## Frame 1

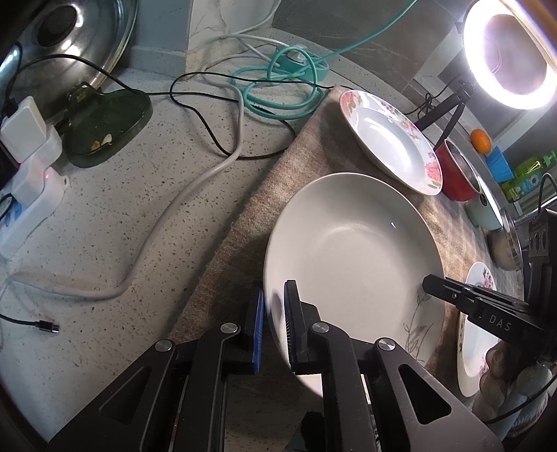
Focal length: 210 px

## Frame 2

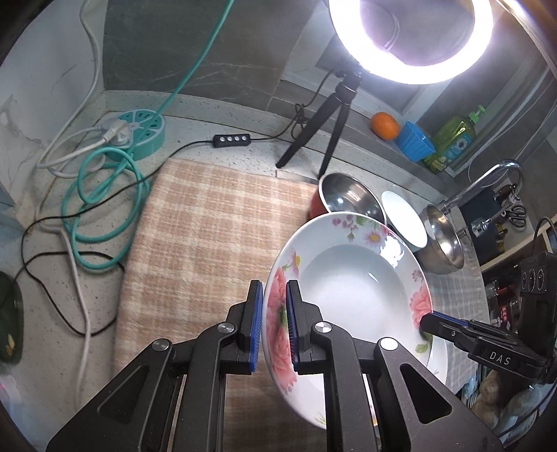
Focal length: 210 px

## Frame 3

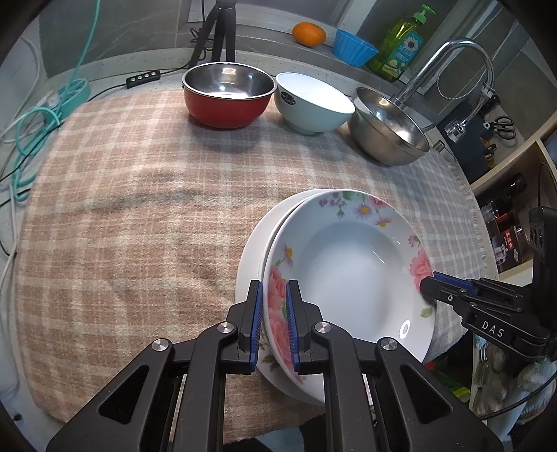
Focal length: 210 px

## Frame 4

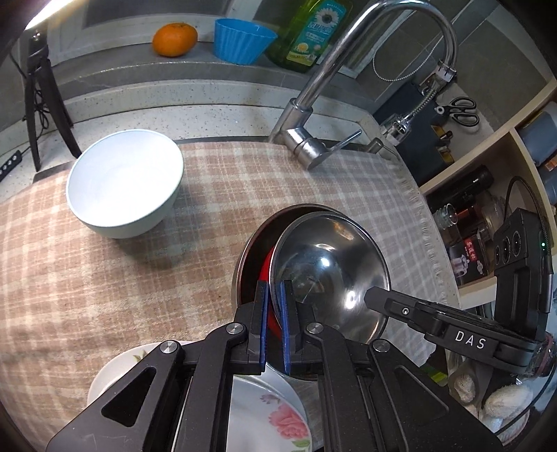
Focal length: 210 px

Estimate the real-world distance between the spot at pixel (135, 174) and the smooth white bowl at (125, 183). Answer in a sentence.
A straight line from the spot at pixel (135, 174) to the smooth white bowl at (125, 183) would be 0.012 meters long.
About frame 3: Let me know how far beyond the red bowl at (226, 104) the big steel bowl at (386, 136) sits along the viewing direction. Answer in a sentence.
Seen from the camera, the big steel bowl at (386, 136) lies further off than the red bowl at (226, 104) by about 0.047 meters.
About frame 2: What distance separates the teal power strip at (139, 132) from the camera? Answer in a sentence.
The z-distance from the camera to the teal power strip at (139, 132) is 0.266 meters.
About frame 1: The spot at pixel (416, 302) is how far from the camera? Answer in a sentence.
The camera is separated from the spot at pixel (416, 302) by 0.166 meters.
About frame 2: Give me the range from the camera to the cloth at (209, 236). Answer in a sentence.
The camera is separated from the cloth at (209, 236) by 0.230 meters.
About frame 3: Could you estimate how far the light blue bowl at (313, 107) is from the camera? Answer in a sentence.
Relative to the camera, the light blue bowl at (313, 107) sits at a depth of 0.205 meters.
